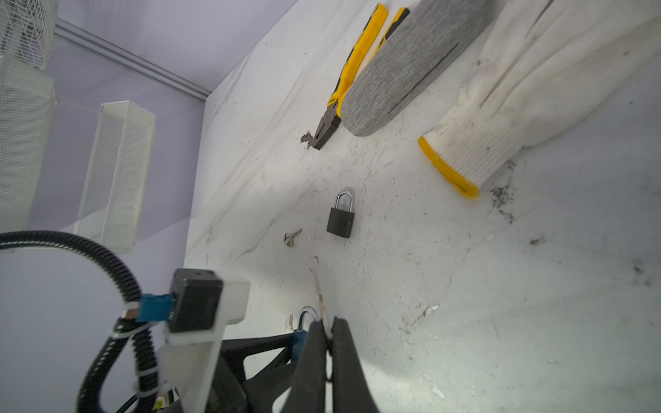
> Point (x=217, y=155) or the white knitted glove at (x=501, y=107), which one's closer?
the white knitted glove at (x=501, y=107)
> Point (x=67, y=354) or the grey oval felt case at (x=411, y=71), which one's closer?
the grey oval felt case at (x=411, y=71)
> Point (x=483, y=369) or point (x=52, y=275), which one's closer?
point (x=483, y=369)
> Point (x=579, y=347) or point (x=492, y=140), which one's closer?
point (x=579, y=347)
